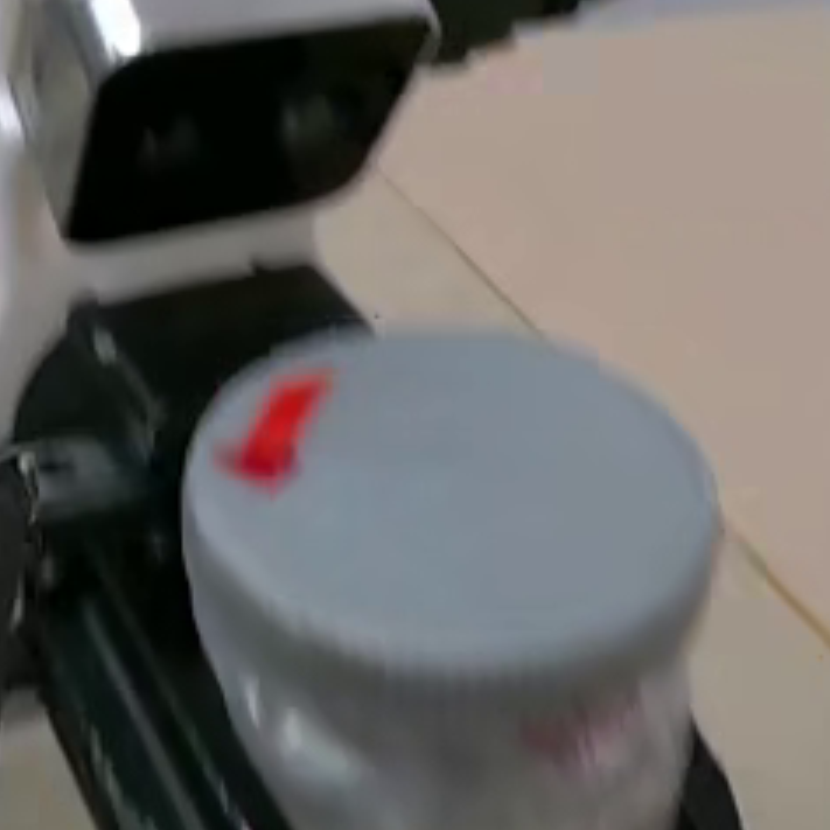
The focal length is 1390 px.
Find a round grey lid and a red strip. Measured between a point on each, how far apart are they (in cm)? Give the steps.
Round grey lid: at (464, 516), depth ≈ 11.5 cm
Red strip: at (260, 460), depth ≈ 12.4 cm
Offset across the image ≈ 1.8 cm
Depth offset = 12.4 − 11.5 = 0.9 cm
Straight-line distance = √(offset across the image² + depth offset²) = √(1.8² + 0.9²) = 2.0 cm
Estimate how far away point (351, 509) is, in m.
0.12
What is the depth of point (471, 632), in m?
0.10
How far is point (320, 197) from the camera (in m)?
0.18
